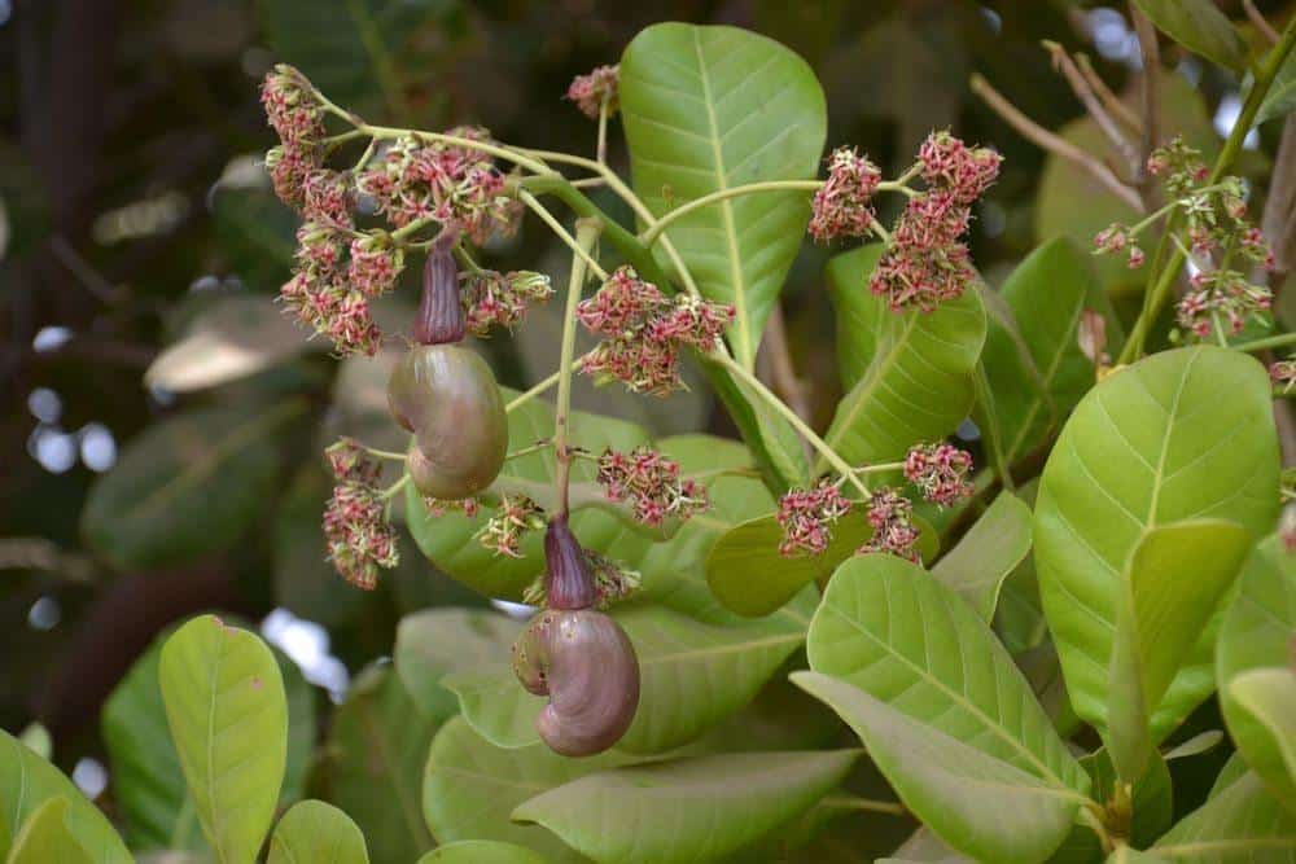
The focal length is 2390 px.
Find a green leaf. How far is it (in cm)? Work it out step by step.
Location: (1143, 487)
Edges: (1077, 713), (1209, 347)
Size in the image = √((1209 - 1077)² + (713 - 347)²) = 389 px
Physical size ≈ 8.9 cm
Depth = focal length × physical size / size in the image = 2390 × 8.9 / 389 = 54.7 cm
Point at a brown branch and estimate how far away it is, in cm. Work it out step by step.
Location: (1055, 143)
Edges: (970, 82), (1145, 210)
Size in the image = √((1145 - 970)² + (210 - 82)²) = 217 px
Physical size ≈ 7.1 cm
Depth = focal length × physical size / size in the image = 2390 × 7.1 / 217 = 78.2 cm
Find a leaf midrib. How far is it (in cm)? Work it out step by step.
Location: (726, 209)
Edges: (695, 27), (749, 367)
Size in the image = √((749 - 695)² + (367 - 27)²) = 344 px
Physical size ≈ 9.6 cm
Depth = focal length × physical size / size in the image = 2390 × 9.6 / 344 = 66.7 cm
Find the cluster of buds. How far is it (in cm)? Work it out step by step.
Location: (936, 228)
Edges: (903, 311), (966, 145)
Size in the image = √((966 - 903)² + (311 - 145)²) = 178 px
Physical size ≈ 4.3 cm
Depth = focal length × physical size / size in the image = 2390 × 4.3 / 178 = 57.7 cm
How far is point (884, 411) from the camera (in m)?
0.638
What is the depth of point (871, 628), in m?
0.549
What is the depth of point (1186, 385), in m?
0.542
